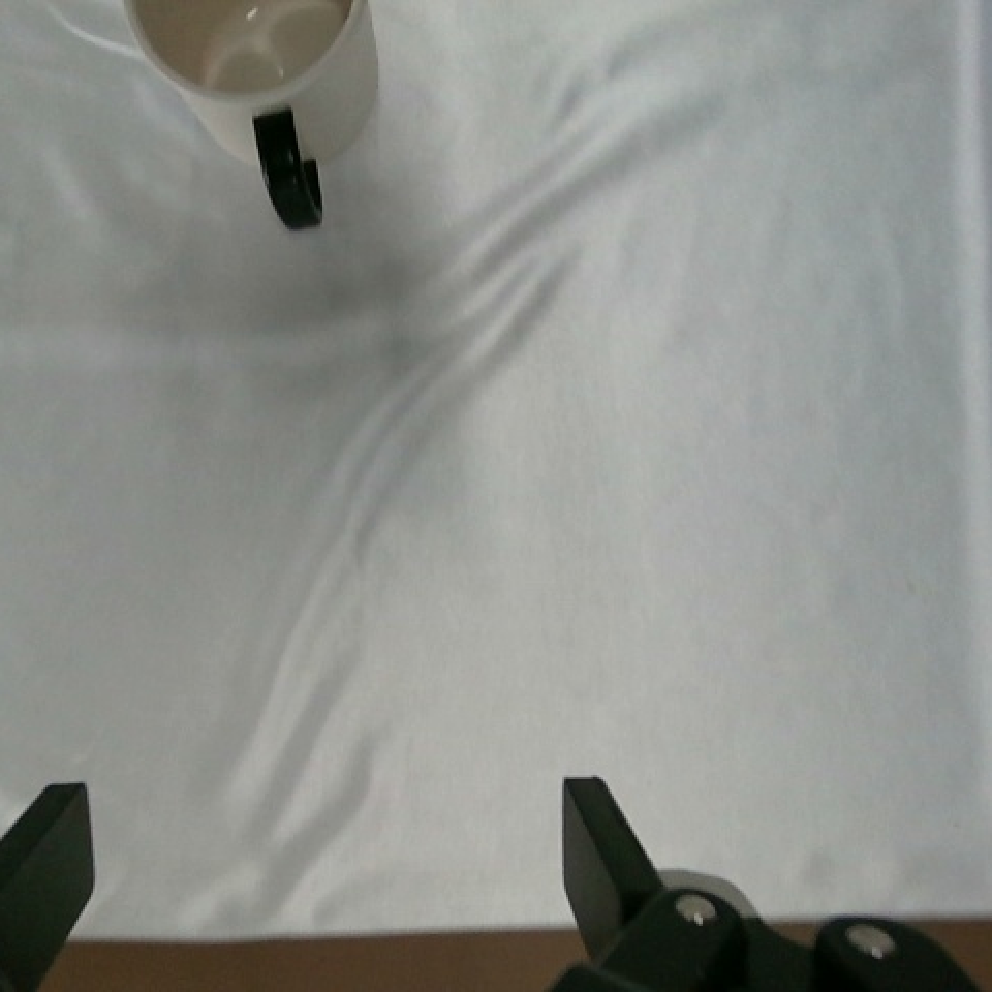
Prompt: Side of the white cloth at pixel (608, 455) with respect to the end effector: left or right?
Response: right

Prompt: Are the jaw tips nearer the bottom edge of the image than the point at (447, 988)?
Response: no

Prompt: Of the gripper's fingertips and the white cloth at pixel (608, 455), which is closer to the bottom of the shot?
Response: the gripper's fingertips

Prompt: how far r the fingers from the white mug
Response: approximately 9.8in

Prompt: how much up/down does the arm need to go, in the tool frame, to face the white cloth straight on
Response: up 2.2in

